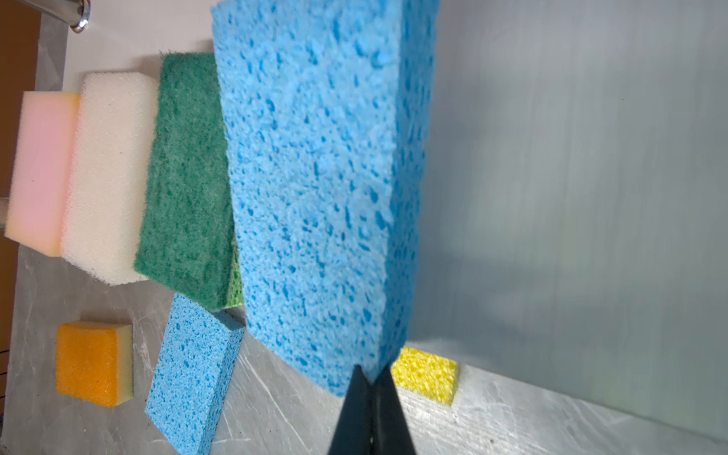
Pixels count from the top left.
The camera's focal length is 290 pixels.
Input: distance from camera to the point at column 494, row 253?
Output: 106 millimetres
Input: Pick the farther one: the point at column 482, row 425 or the held blue sponge. It may not be in the frame, in which case answer "N/A".
Output: The point at column 482, row 425
Input: In this picture, how far from the camera is the point at column 253, row 106?
Output: 90 millimetres
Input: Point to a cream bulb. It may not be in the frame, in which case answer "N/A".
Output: N/A
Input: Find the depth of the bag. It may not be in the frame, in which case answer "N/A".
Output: N/A
